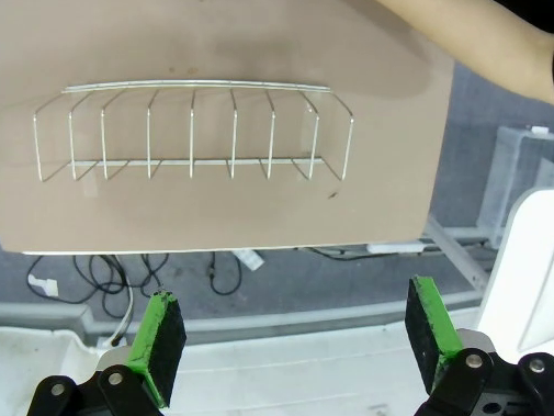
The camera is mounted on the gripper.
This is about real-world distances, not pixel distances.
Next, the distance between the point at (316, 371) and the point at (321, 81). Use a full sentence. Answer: The point at (316, 371) and the point at (321, 81) are 1.40 m apart.
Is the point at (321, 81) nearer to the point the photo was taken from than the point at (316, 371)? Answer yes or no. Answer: Yes.
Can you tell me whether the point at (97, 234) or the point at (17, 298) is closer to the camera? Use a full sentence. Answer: The nearer to the camera, of the point at (97, 234) and the point at (17, 298), is the point at (97, 234).
